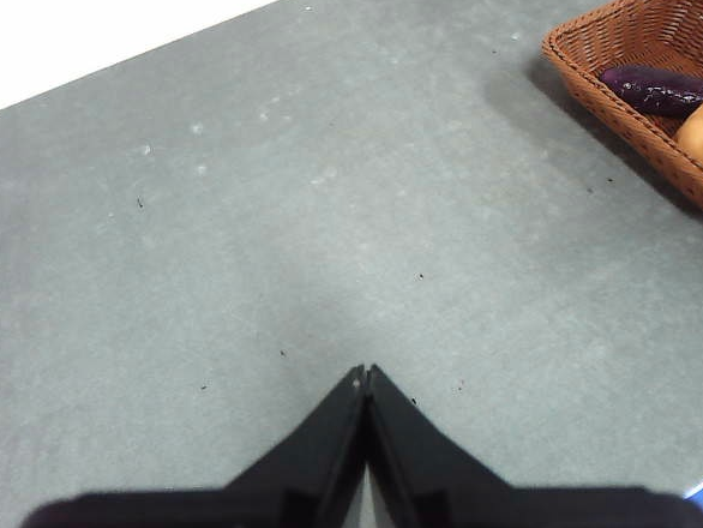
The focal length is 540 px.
eggplant position in the image: (x=662, y=91)
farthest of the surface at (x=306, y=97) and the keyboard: Keyboard not found
